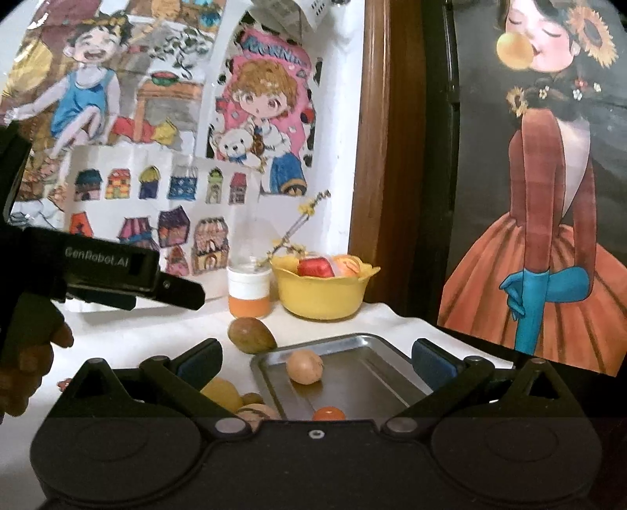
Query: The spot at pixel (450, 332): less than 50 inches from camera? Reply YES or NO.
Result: YES.
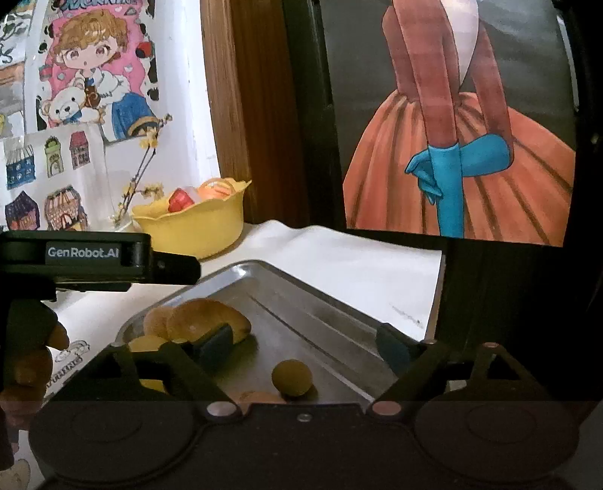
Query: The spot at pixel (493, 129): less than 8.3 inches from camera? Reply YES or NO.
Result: NO.
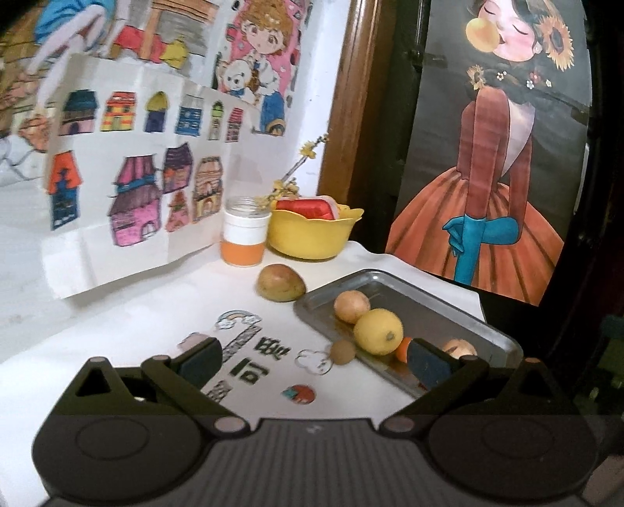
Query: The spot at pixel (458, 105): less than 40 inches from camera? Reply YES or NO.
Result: YES.
